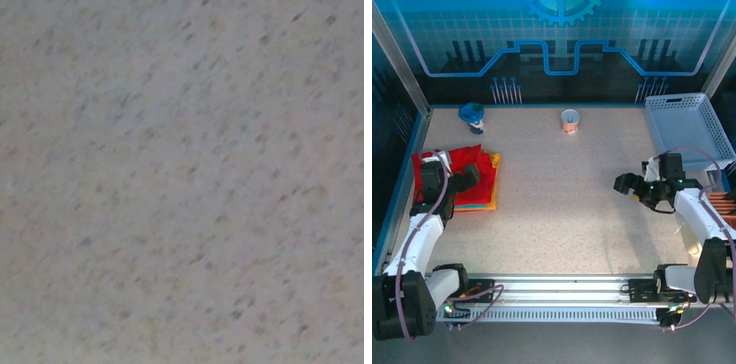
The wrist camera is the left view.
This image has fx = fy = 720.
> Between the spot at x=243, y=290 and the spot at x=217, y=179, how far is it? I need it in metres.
I get 0.040 metres.
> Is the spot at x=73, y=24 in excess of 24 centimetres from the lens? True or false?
True
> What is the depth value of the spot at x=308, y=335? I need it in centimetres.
22.4 centimetres from the camera.
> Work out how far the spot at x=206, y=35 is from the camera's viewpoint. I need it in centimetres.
That's 25.2 centimetres.
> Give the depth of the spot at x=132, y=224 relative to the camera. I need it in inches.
11.7 inches.
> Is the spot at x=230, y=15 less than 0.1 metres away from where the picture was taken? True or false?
False
